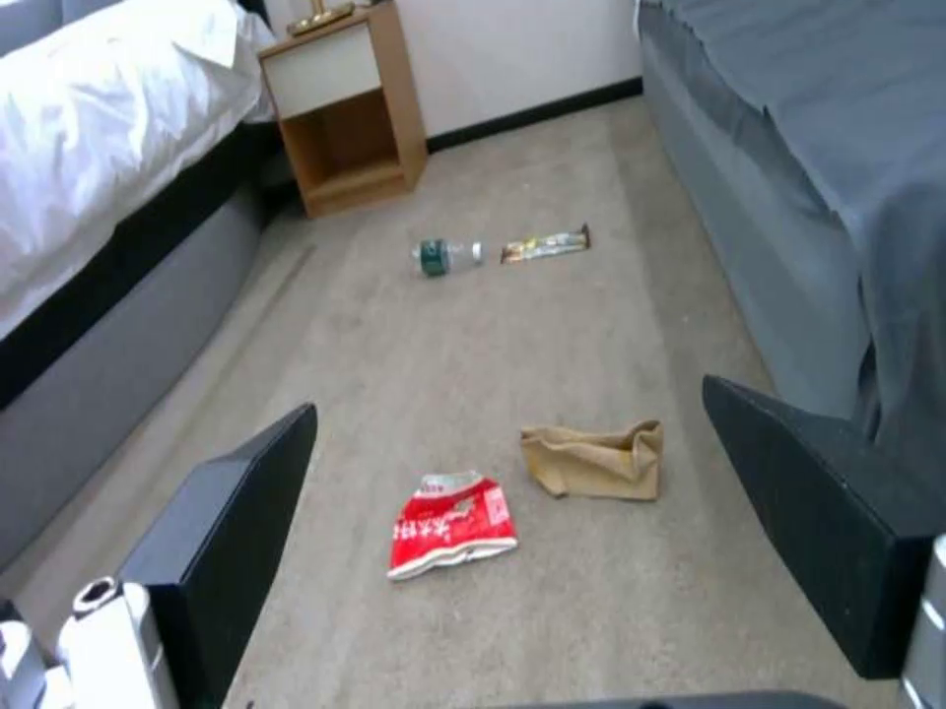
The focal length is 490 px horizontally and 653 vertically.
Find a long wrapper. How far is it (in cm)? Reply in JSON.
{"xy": [567, 242], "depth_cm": 112.1}
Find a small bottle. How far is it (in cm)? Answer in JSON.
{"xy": [439, 257], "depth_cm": 115.4}
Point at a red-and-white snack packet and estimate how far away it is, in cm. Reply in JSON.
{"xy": [454, 520], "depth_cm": 63.8}
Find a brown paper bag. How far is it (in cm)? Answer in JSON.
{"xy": [570, 461], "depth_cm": 63.1}
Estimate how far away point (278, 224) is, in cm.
178.4
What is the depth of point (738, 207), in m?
0.647
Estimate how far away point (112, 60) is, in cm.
108.7
